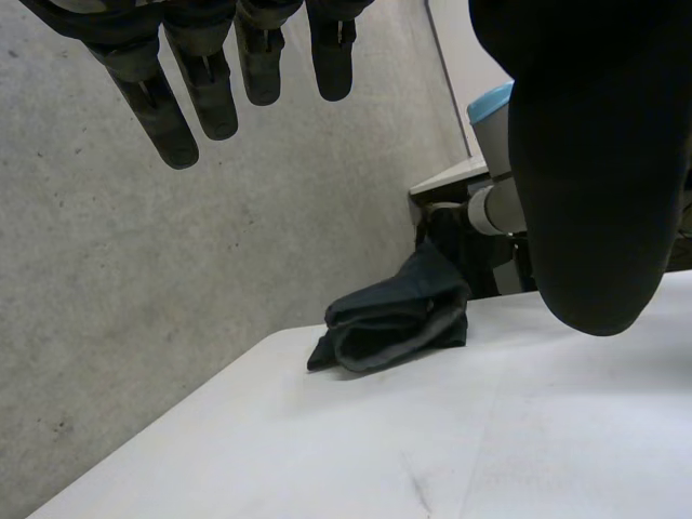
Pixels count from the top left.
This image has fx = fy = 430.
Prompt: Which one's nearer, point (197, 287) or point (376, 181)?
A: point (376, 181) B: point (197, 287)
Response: B

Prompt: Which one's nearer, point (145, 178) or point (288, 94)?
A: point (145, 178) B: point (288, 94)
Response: A

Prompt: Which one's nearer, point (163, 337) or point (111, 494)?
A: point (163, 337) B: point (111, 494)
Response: B

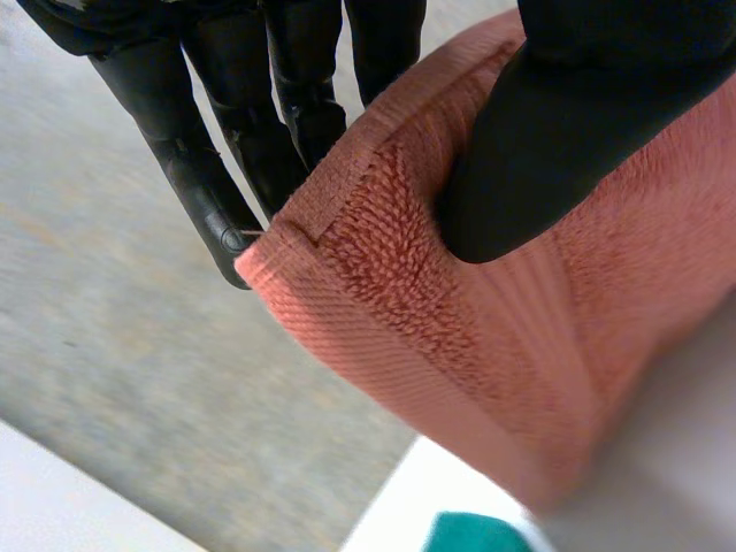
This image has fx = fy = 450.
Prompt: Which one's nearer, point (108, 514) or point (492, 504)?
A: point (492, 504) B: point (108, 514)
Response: A

